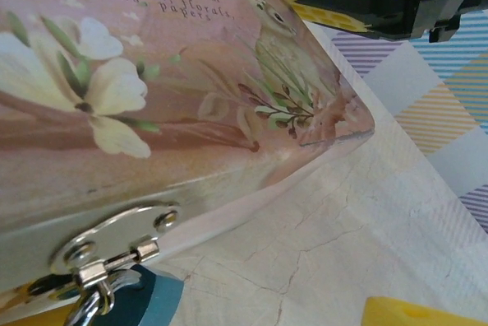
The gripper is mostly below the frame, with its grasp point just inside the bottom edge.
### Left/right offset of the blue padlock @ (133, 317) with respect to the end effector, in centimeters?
left 2.5 centimeters

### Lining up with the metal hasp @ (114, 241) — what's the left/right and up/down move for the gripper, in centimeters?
left 2.5 centimeters, up 3.6 centimeters

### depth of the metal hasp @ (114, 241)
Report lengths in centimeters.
about 6.4 centimeters

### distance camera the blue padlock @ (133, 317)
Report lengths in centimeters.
about 7.6 centimeters

